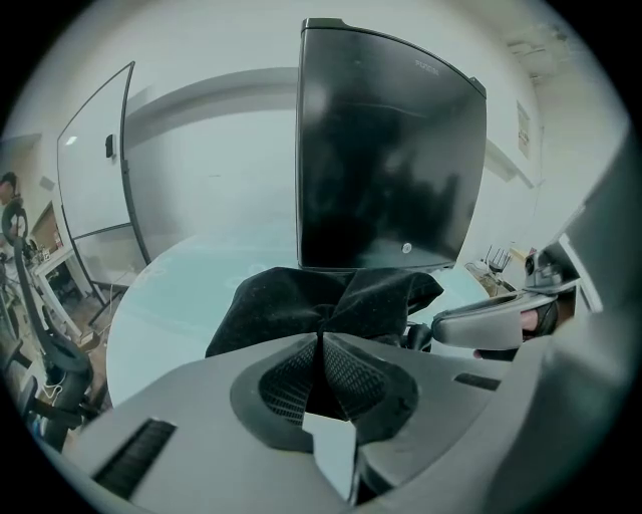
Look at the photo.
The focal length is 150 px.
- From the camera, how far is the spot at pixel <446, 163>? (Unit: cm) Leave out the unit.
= 19.6
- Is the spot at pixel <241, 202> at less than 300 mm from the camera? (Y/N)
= N
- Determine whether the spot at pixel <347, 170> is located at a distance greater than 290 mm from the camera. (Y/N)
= N
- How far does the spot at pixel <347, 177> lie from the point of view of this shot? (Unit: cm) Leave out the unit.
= 20.8
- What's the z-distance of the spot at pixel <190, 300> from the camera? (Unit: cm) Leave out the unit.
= 22.3
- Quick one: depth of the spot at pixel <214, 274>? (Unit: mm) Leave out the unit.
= 297
